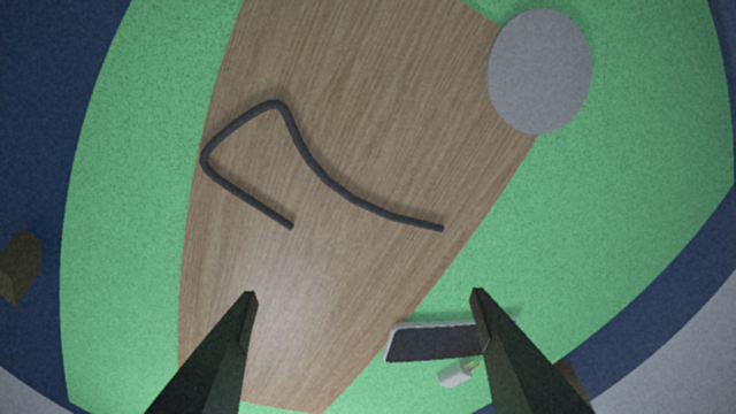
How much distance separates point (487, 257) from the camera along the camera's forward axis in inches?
11.49

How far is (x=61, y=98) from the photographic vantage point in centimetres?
68.1

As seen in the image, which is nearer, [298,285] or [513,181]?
[513,181]

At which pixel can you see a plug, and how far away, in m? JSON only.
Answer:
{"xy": [455, 374], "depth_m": 0.382}

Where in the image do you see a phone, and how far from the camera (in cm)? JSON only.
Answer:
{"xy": [432, 340], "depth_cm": 33.9}

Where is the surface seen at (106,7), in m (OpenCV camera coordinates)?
(-0.732, -0.558, 0.581)

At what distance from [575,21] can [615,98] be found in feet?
0.271

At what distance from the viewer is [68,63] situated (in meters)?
0.632

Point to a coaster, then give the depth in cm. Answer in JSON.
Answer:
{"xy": [538, 70], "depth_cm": 19.4}

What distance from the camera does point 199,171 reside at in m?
0.214

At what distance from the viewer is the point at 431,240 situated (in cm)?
26.9

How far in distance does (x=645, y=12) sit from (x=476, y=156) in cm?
21.4

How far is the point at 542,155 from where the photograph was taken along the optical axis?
0.785 feet

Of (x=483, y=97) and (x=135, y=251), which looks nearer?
(x=483, y=97)

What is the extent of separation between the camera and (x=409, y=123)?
213mm

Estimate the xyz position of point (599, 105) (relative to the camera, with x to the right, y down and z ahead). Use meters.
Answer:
(0.195, -0.086, 0.218)

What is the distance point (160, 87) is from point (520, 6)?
0.249 metres

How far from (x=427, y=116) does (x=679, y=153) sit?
1.066 ft

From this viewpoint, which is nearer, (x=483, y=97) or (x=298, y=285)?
(x=483, y=97)

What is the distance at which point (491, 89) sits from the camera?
200 mm
